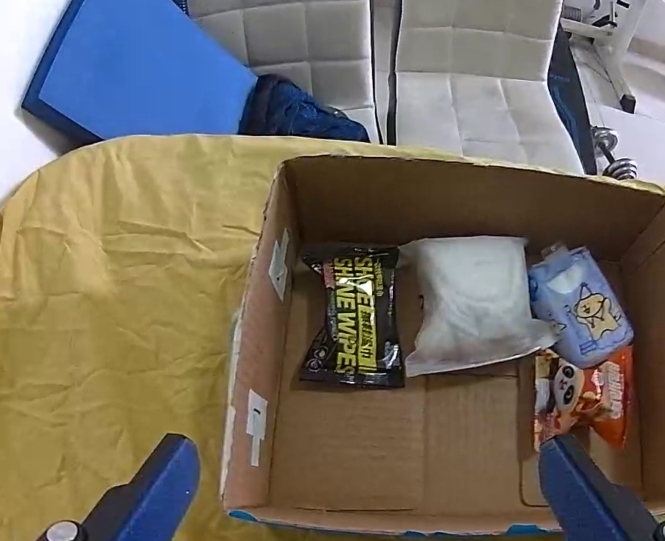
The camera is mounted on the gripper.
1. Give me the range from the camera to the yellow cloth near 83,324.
Roughly 389 mm
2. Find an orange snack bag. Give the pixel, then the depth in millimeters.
586,398, 283 mm
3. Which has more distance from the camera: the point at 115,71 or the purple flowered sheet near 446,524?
Can't see any purple flowered sheet
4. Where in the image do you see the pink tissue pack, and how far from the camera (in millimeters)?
Not in frame
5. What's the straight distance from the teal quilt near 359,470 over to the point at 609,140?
No teal quilt visible
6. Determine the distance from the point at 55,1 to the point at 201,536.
Roughly 664 mm
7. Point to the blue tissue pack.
582,314
